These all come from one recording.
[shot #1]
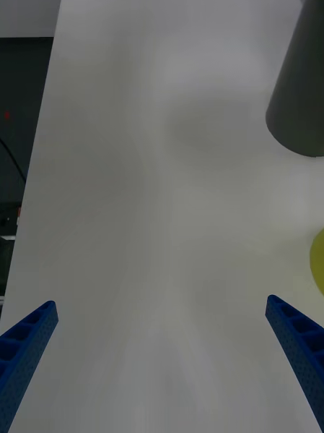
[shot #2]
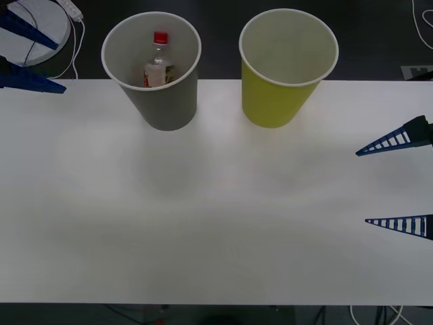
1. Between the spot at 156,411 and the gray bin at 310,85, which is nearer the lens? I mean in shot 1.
The spot at 156,411
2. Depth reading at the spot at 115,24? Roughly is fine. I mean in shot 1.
616 millimetres
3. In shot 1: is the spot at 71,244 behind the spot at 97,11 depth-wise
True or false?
False
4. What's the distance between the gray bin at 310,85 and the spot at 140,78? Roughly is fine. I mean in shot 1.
306 millimetres
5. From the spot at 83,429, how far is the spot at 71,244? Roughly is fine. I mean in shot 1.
216 millimetres
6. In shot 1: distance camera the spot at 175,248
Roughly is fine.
402 millimetres
